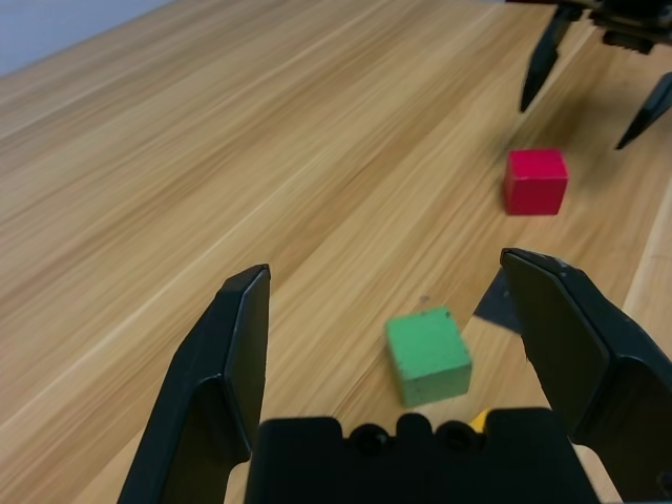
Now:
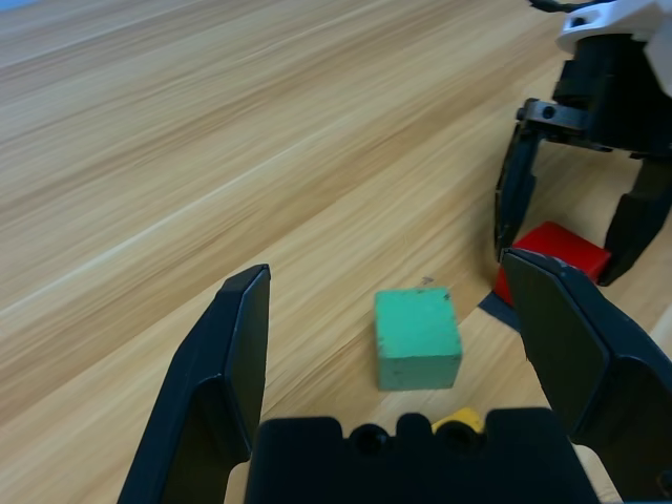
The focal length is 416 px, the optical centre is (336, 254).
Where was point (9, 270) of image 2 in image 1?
[26, 363]
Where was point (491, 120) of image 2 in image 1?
[447, 141]
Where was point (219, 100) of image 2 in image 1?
[193, 160]
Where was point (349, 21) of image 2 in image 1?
[297, 66]
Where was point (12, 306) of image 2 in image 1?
[37, 397]
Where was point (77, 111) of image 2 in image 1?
[54, 193]
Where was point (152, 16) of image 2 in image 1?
[107, 86]
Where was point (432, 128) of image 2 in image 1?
[396, 157]
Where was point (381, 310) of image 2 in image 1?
[394, 337]
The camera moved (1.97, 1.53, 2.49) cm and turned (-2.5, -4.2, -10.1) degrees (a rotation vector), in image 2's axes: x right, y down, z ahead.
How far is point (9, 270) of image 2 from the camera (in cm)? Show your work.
Match in image 1: (26, 363)
Lens distortion: small
Corrected for the turn = (26, 363) rotated by (2.5, 4.2, 10.1) degrees = (61, 289)
Parallax in x = 61 - 9 = 52 px
Pixels from centre = 61 - 336 = -275 px
Depth = (focal length * move right - pixels from centre * move ahead) / parallax = (416 * 1.97 - (-275) * 2.49) / 52 = (819.52 - (-684.75)) / 52 = 1504.27 / 52 = 28.9 cm
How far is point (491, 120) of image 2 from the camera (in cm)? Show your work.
Match in image 1: (447, 141)
Lens distortion: small
Corrected for the turn = (447, 141) rotated by (2.5, 4.2, 10.1) degrees = (502, 143)
Parallax in y = 143 - 120 = 23 px
Pixels from centre = 143 - 254 = -111 px
Depth = (focal length * move down - pixels from centre * move ahead) / parallax = (416 * 1.53 - (-111) * 2.49) / 23 = (636.48 - (-276.39)) / 23 = 912.87 / 23 = 39.7 cm
